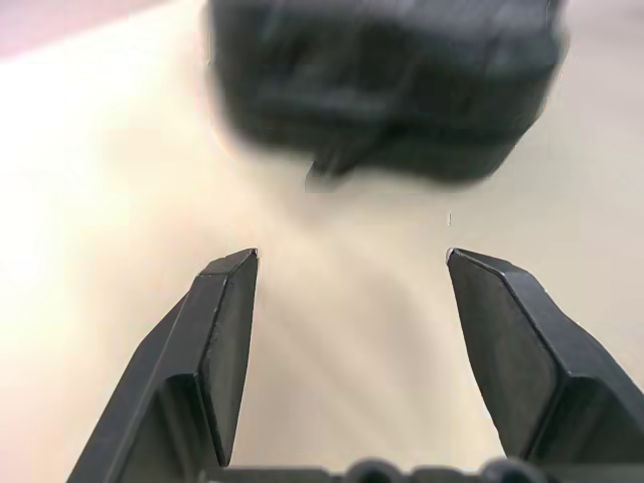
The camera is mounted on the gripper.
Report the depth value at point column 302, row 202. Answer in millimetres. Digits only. 161
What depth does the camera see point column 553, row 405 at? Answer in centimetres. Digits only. 6.2
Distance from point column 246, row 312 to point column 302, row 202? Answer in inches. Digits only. 3.2
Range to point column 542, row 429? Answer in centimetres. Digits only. 6.4
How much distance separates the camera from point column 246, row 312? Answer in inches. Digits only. 3.5
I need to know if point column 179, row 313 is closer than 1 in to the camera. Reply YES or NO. NO
